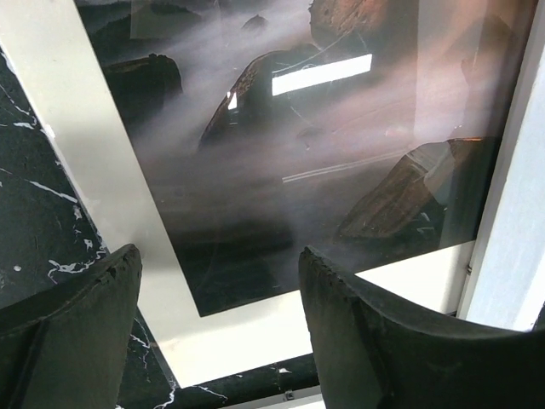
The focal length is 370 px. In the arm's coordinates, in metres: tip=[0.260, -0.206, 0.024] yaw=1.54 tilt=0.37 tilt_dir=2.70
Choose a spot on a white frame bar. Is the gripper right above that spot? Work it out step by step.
White frame bar: pixel (540, 192)
Going straight down, the gripper lands at: (216, 244)
Offset right in the picture ~ 0.144 m
Offset up in the picture ~ 0.015 m
Picture right, in the arm's axes = (cos(yaw), sin(yaw)) = (cos(1.54), sin(1.54)) = (0.031, 1.000)
Picture up, in the arm's axes = (-sin(yaw), cos(yaw)) = (-1.000, 0.031)
Move = offset right * picture right + offset up * picture up = 0.144 * (0.031, 1.000) + 0.015 * (-1.000, 0.031) = (-0.011, 0.144) m
Target = tip + move = (0.260, -0.206) + (-0.011, 0.144) = (0.249, -0.062) m
Distance to move = sqrt((-0.011)**2 + 0.144**2) = 0.144 m
Lined up (within 0.02 m)? 0.144 >= 0.02, so no
